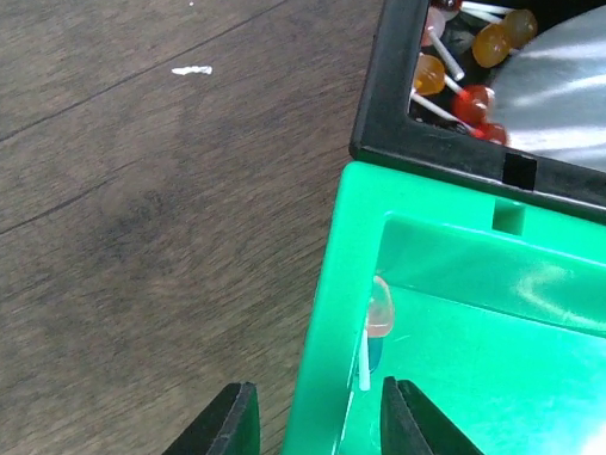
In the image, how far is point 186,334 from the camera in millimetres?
161

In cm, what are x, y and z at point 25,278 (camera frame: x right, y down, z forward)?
(-9.5, 1.8, 16.1)

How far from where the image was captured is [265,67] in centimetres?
18.5

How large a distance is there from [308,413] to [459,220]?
5.0cm

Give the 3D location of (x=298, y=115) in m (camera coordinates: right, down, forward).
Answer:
(-0.001, -0.043, 0.181)

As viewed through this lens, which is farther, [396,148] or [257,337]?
[257,337]

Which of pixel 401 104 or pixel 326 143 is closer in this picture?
pixel 401 104

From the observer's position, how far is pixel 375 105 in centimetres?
9.5

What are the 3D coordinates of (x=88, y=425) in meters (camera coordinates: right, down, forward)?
(-0.070, 0.065, 0.153)

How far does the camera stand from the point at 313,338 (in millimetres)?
92

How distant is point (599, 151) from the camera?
0.155 metres

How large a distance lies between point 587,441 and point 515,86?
0.130 metres

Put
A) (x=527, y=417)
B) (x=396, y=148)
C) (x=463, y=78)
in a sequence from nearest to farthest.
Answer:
(x=396, y=148), (x=527, y=417), (x=463, y=78)

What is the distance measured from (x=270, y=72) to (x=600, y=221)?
13.0 centimetres

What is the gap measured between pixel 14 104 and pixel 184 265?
0.285ft

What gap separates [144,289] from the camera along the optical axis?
0.536 ft

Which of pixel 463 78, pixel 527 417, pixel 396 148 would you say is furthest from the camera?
pixel 463 78

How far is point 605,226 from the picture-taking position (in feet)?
0.321

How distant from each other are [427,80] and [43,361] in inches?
6.53

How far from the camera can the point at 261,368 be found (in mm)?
160

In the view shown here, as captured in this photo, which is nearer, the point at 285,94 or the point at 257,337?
the point at 257,337

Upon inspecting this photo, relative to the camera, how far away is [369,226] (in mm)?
95

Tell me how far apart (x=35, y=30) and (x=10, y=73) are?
0.019 m
